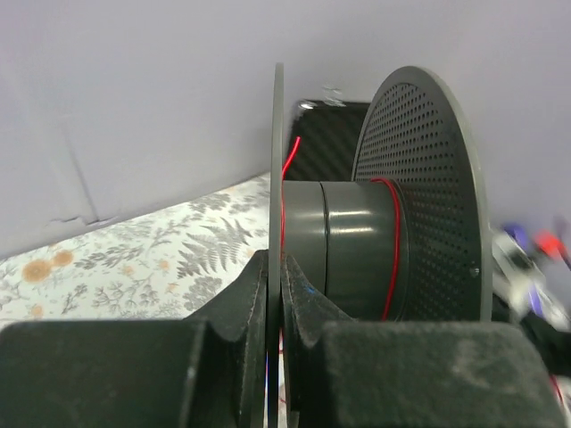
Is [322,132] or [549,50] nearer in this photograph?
[322,132]

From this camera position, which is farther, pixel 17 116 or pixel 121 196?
pixel 121 196

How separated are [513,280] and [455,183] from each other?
252 millimetres

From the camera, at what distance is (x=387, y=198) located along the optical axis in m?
0.175

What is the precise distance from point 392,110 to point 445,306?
106 millimetres

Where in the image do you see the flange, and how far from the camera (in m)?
(277, 178), 0.115 m

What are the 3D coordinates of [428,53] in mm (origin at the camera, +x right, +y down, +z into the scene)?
(323, -352, 746)

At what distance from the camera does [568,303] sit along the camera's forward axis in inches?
29.46

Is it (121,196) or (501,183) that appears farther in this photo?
(501,183)

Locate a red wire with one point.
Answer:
(395, 252)

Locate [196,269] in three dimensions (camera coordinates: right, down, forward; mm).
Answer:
(-142, 91, 609)

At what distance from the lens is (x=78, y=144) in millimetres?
477

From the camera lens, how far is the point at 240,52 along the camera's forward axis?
49.7cm

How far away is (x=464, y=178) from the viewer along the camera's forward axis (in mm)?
118

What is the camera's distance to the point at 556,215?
71.6 cm

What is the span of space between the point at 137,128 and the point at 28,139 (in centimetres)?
13.5

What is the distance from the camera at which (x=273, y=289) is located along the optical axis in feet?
0.351

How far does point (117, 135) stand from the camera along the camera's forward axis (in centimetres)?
49.8

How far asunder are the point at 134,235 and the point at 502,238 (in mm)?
552
